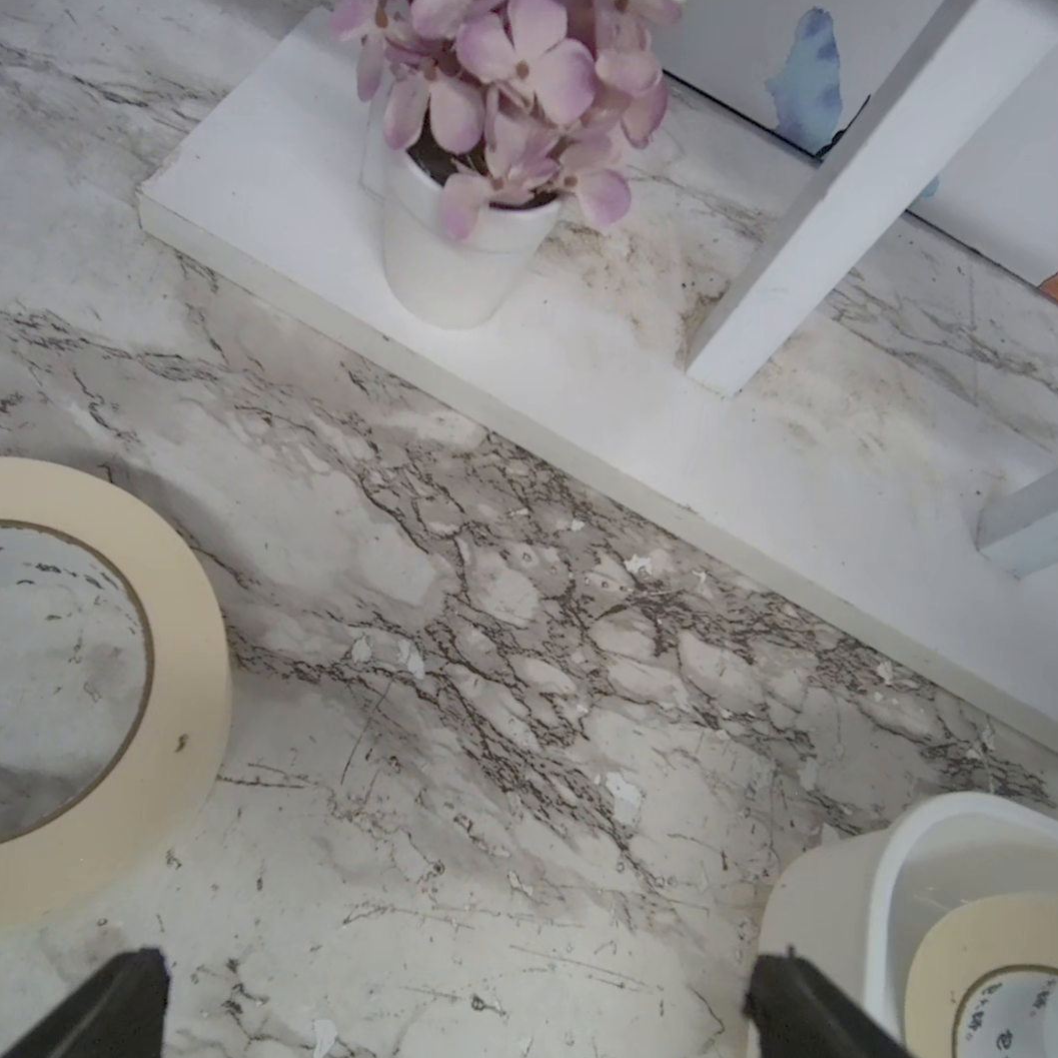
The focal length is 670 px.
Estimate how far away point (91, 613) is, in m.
0.22
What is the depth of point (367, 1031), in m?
0.20
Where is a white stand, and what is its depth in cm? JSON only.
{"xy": [984, 41], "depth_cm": 18.0}
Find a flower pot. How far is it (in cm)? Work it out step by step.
Location: (450, 279)
Edge pixels: (383, 227), (524, 271)
Apparent span = √((524 − 383)² + (271 − 227)²) = 148 px
Actual span ≈ 5.3 cm
Distance = focal length × actual span / apparent span = 670 × 5.3 / 148 = 24.0 cm
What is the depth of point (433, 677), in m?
0.24
